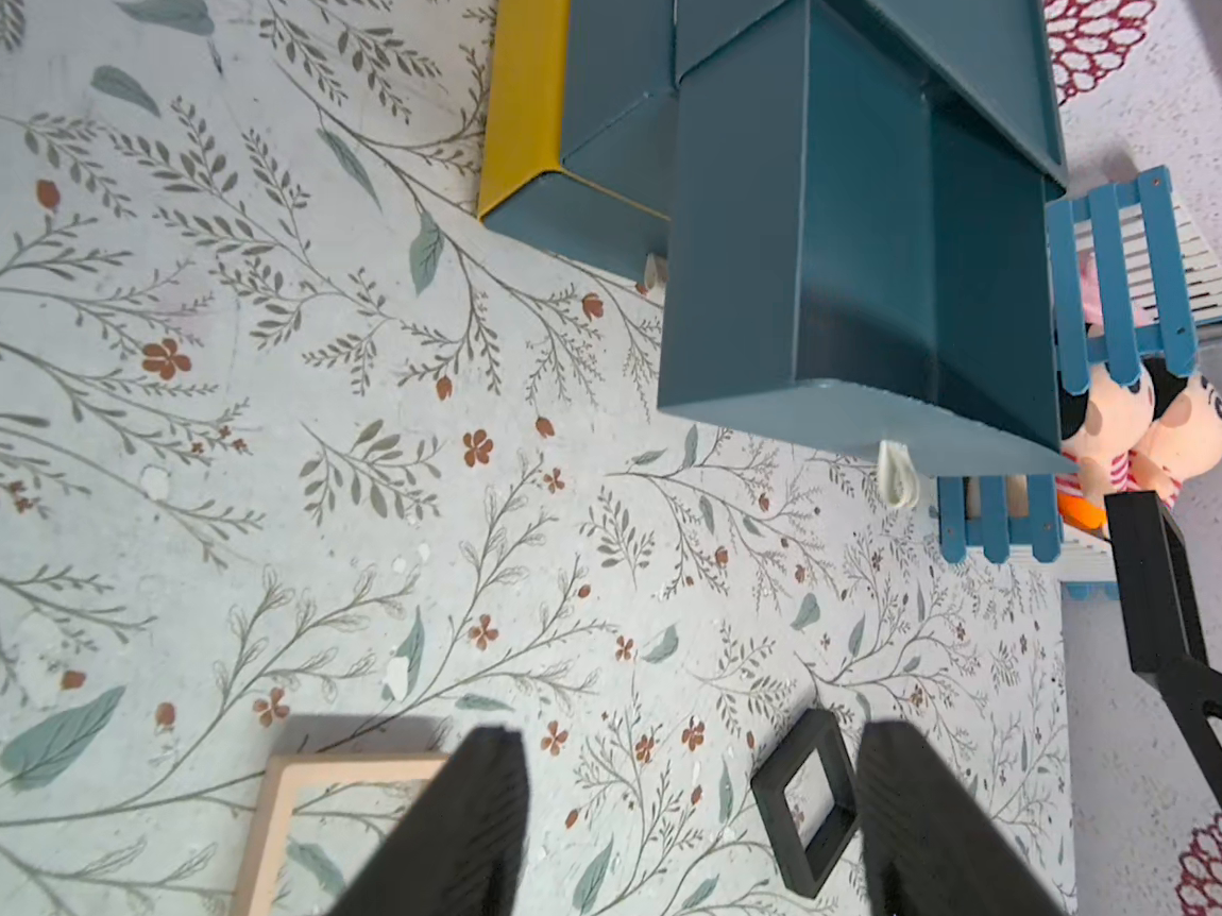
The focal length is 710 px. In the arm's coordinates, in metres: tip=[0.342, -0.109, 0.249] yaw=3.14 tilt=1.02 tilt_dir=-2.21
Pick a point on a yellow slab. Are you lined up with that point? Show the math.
Yellow slab: at (529, 54)
Where the gripper would land if lowered vertically: (249, 649)
Gap right in the image ≈ 0.067 m
Gap up in the image ≈ 0.247 m
Image right, in the arm's axes = (cos(yaw), sin(yaw)) = (cos(3.14), sin(3.14)) = (-1.000, 0.002)
Image up, in the arm's axes = (-sin(yaw), cos(yaw)) = (-0.002, -1.000)
Move = gap right × image right + gap up × image up = 0.067 × (-1.000, 0.002) + 0.247 × (-0.002, -1.000) = (-0.067, -0.247) m
Goal = tip + move = (0.342, -0.109) + (-0.067, -0.247) = (0.275, -0.356) m
Length of the move = √((-0.067)² + (-0.247)²) = 0.256 m
Lined up (within 0.02 m)? 0.256 ≥ 0.02, so no
